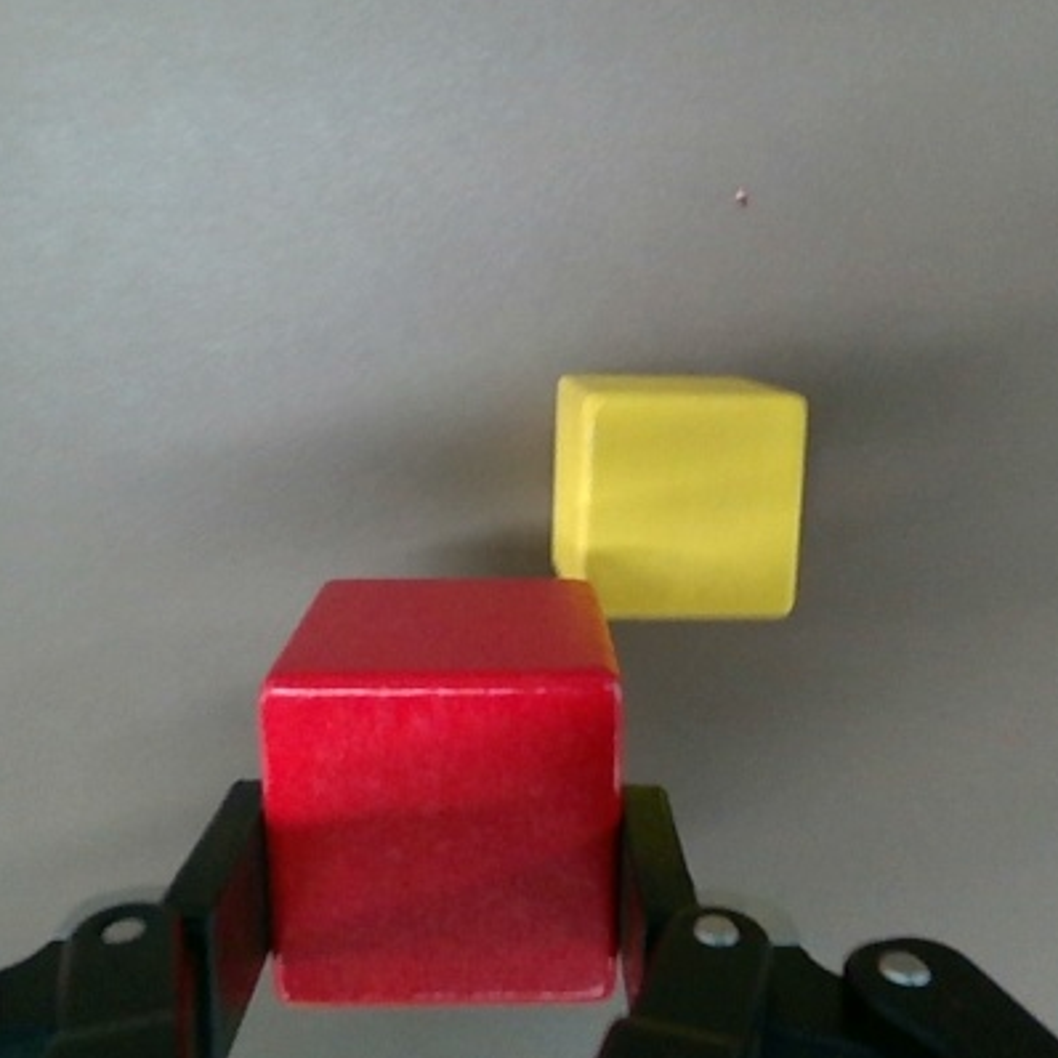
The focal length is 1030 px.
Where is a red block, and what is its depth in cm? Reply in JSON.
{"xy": [439, 716], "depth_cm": 13.5}
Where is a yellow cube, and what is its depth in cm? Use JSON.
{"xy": [676, 466], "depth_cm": 21.1}
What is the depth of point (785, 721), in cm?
27.9
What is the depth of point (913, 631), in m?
0.277
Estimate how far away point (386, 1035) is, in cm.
28.5
